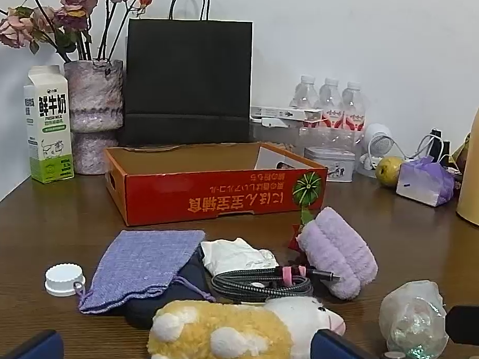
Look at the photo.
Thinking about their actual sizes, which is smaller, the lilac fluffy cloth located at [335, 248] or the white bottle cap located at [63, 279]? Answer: the white bottle cap
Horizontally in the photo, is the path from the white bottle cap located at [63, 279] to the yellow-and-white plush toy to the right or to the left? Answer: right
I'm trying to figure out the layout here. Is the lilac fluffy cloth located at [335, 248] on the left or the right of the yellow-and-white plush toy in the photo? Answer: right
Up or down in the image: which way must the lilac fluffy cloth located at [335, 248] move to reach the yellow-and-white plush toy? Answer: down
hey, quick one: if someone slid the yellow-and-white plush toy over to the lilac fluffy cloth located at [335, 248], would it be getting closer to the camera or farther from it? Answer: farther
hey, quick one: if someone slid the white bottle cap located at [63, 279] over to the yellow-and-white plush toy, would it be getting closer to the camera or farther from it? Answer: closer
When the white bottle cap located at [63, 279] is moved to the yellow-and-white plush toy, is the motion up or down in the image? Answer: down
